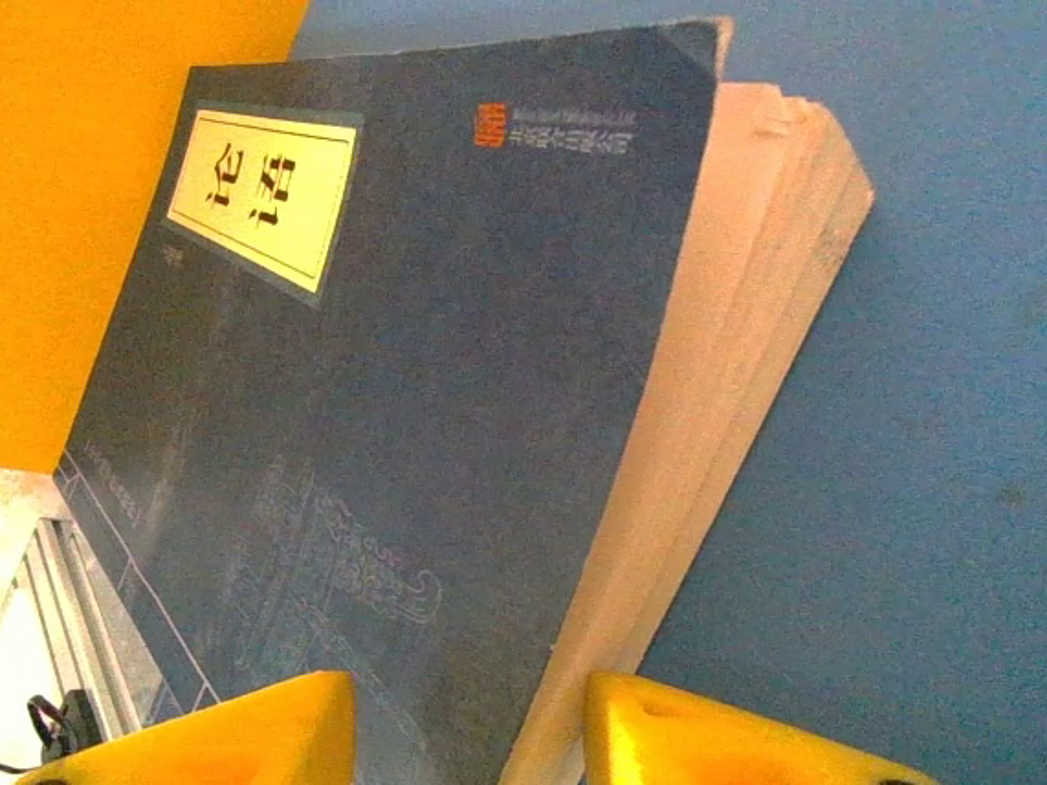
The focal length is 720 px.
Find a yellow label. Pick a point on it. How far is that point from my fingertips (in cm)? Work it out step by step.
Where the fingertips would meet: at (470, 703), depth ≈ 9.3 cm
Yellow label: at (263, 182), depth ≈ 15.3 cm
Forward = object depth − fingertip depth = 15.3 − 9.3 = 6.0 cm
Right of the fingertips ≈ -4.4 cm
Down from the fingertips ≈ -8.9 cm
Total distance = √(forward² + right² + down²) = √(6.0² + (-4.4)² + (-8.9)²) = 11.6 cm
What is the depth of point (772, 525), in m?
0.09
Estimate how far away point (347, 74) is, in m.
0.13
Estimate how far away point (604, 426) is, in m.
0.08
